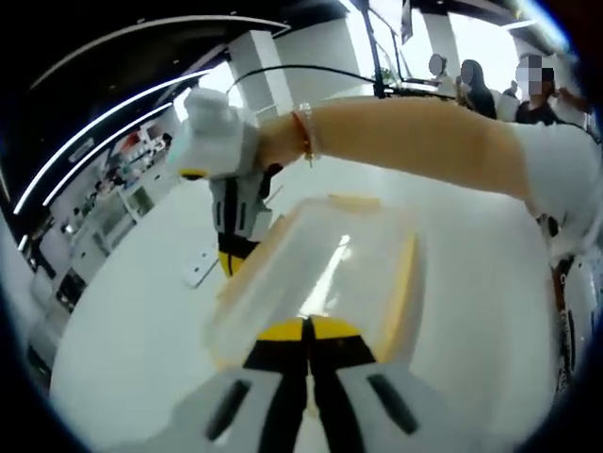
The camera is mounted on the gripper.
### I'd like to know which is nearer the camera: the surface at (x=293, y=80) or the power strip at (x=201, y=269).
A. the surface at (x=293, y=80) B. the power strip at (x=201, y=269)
B.

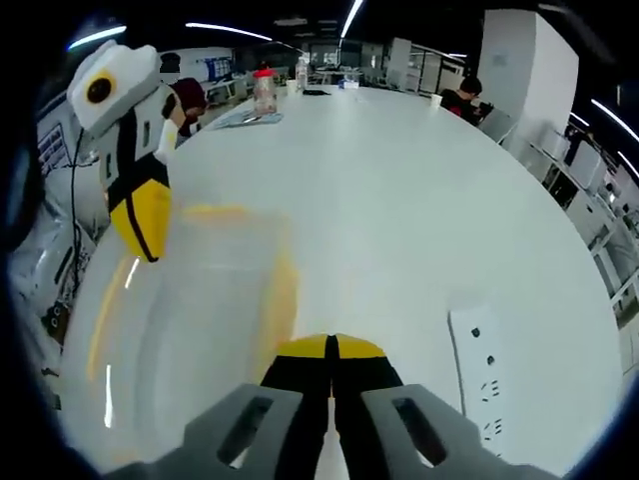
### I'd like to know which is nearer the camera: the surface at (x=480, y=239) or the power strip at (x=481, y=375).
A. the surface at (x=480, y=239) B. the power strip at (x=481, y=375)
B.

